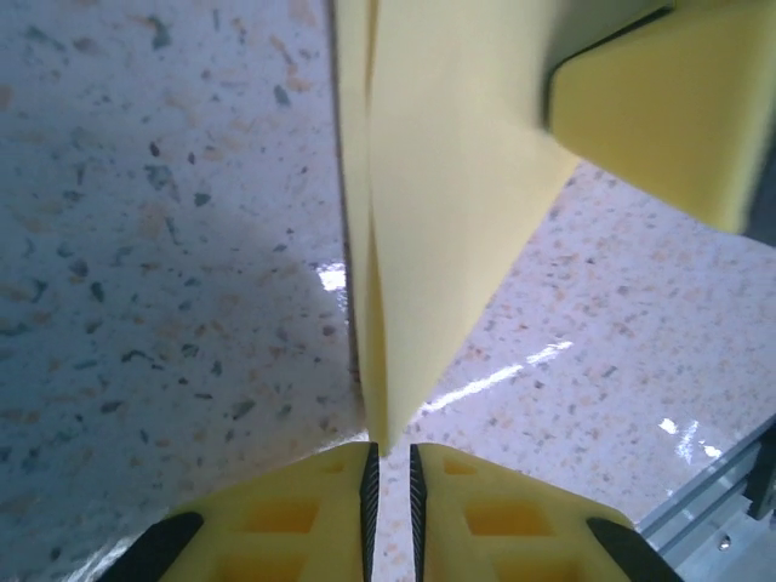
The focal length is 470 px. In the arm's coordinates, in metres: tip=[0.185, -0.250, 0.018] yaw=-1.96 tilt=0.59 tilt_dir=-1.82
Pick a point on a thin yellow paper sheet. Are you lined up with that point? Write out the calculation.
Thin yellow paper sheet: at (454, 166)
Going straight down, the gripper lands at: (372, 439)
Offset right in the picture ≈ 0.018 m
Offset up in the picture ≈ 0.055 m
Picture right, in the arm's axes = (cos(yaw), sin(yaw)) = (cos(-1.96), sin(-1.96)) = (-0.379, -0.925)
Picture up, in the arm's axes = (-sin(yaw), cos(yaw)) = (0.925, -0.379)
Move = offset right × picture right + offset up × picture up = 0.018 × (-0.379, -0.925) + 0.055 × (0.925, -0.379) = (0.044, -0.037) m
Target = tip + move = (0.185, -0.250) + (0.044, -0.037) = (0.229, -0.287) m
Distance to move = √(0.044² + (-0.037)²) = 0.057 m
Lined up (within 0.02 m)? 0.057 ≥ 0.02, so no
